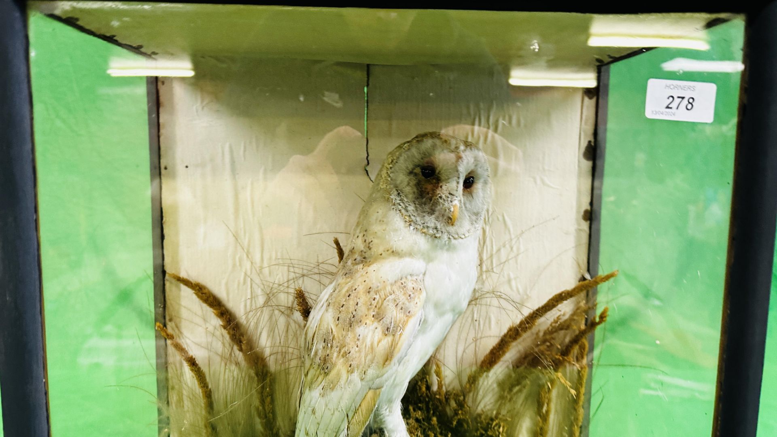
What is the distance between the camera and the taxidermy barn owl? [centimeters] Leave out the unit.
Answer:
36.6
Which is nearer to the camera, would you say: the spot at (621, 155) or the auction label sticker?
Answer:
auction label sticker
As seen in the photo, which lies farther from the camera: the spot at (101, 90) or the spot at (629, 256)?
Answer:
spot at (629, 256)
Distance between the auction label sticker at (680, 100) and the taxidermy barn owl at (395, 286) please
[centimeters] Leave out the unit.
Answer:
26.1
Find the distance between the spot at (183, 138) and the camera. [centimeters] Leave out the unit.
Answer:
46.4
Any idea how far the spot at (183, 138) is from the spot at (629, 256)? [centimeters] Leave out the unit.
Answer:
41.3
